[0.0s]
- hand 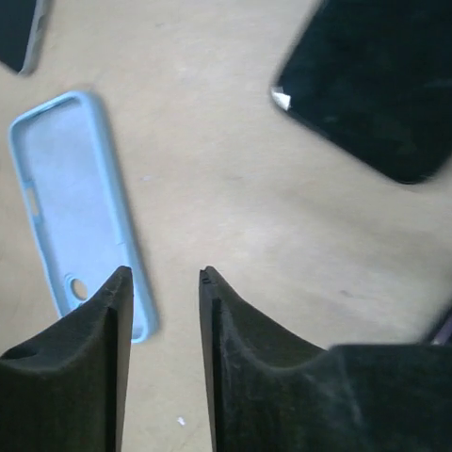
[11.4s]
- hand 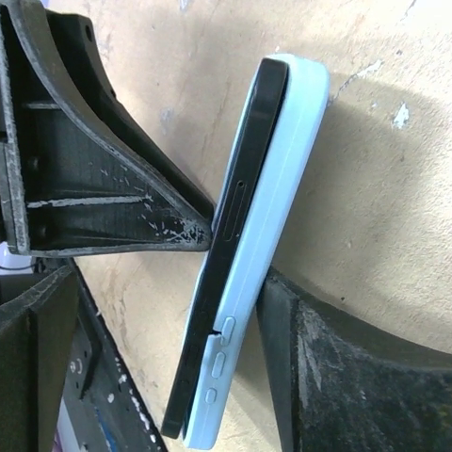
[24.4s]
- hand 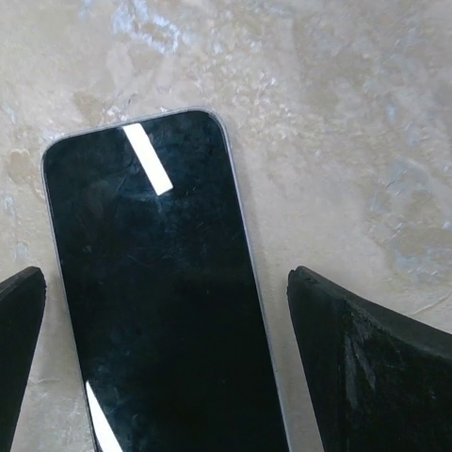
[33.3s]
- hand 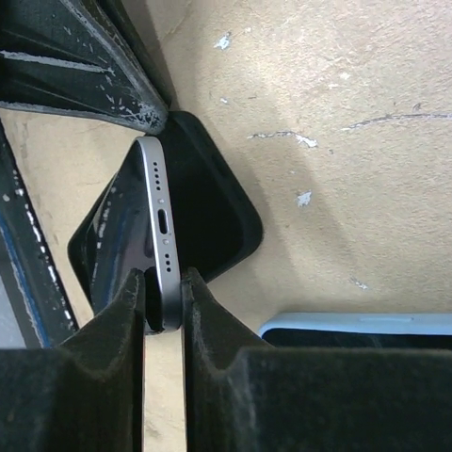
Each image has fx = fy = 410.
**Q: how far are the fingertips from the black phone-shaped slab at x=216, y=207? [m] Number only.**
0.043

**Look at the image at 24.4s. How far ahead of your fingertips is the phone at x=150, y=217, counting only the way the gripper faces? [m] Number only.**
0.018

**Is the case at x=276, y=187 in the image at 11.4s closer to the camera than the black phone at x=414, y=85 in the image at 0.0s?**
Yes

